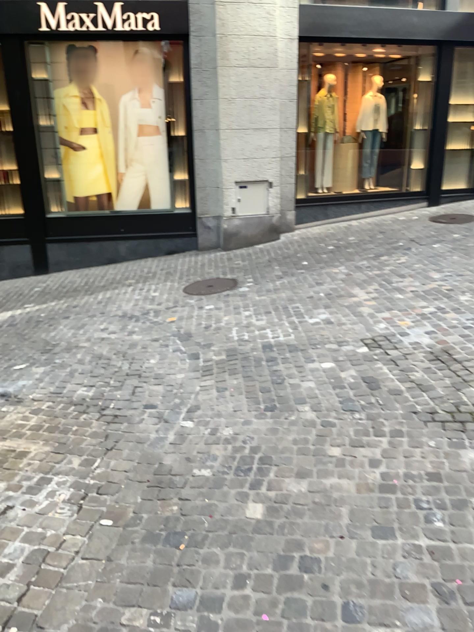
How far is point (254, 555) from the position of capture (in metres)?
2.13

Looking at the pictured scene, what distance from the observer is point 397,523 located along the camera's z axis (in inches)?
88.3

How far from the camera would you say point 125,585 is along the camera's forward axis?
6.70 feet

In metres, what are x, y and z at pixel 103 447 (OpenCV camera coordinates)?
(-0.76, 0.80, 3.06)

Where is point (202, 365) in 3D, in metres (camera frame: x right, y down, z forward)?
(-0.27, 0.46, 4.29)

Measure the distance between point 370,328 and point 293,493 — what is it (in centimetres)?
238

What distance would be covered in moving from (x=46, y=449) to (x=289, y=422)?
1.42 metres

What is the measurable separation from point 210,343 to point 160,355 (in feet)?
1.54

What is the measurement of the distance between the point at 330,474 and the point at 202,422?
38.6 inches

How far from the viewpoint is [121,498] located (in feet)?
8.46

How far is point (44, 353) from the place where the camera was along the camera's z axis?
15.5ft

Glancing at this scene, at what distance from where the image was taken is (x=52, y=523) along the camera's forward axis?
240cm

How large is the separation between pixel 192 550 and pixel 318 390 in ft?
5.45

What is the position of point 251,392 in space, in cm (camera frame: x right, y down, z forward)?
(11, 58, 371)

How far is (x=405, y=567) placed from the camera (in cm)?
199

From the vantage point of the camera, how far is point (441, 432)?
2.93 metres

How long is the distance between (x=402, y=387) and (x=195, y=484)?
1587 mm

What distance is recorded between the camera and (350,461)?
2.73 m
